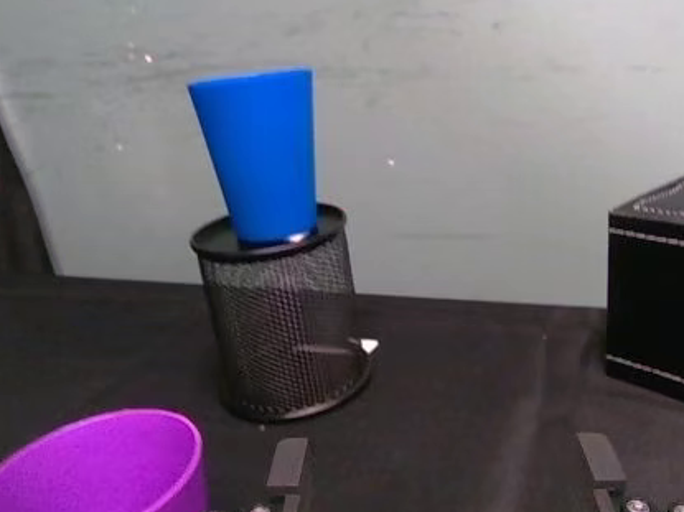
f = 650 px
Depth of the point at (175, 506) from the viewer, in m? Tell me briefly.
The distance from the camera to the point at (175, 506) is 0.175 meters.
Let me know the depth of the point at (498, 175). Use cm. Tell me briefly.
The camera sees the point at (498, 175) at a depth of 70.0 centimeters.
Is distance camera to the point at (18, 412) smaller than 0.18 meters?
nope
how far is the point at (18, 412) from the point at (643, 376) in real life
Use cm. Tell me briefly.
The distance of the point at (643, 376) from the point at (18, 412) is about 36.1 centimeters.
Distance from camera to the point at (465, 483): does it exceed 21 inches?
nope
